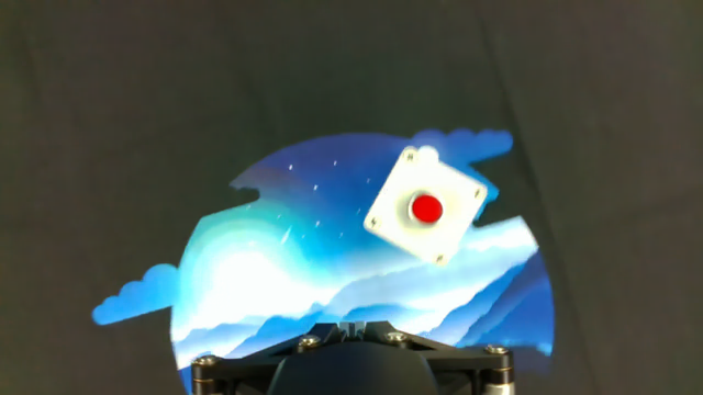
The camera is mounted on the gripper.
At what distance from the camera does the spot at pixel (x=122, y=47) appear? It's roughly 47.3 centimetres from the lens.
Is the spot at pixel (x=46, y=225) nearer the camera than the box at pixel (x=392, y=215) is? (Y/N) N.
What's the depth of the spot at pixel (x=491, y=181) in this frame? Maybe 46.6 centimetres.
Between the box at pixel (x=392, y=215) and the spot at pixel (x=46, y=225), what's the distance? Straight line: 34.2 centimetres.
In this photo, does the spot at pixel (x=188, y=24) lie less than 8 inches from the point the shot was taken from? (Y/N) N.
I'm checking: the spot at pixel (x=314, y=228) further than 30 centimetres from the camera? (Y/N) Y.
